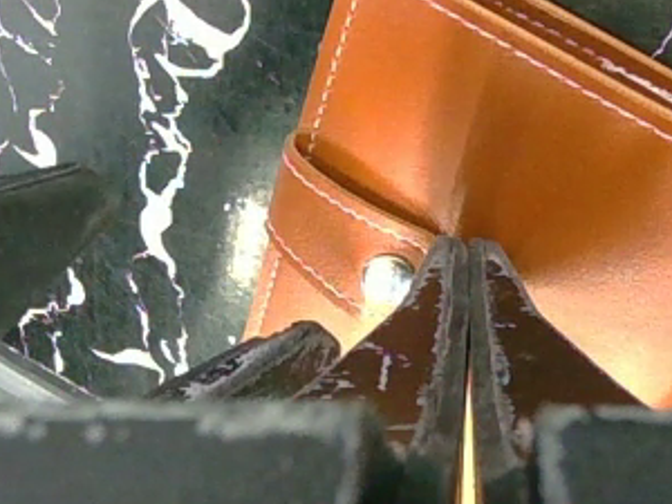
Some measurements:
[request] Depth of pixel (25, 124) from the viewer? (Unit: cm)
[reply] Close to 21.9cm.
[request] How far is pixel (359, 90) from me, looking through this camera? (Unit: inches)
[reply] Its depth is about 5.7in.
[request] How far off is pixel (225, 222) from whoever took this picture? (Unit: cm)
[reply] I'd estimate 20.0cm.
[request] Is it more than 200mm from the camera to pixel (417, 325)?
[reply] Nope
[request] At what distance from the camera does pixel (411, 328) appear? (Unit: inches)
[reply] 4.2in.
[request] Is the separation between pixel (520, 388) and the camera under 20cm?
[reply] Yep
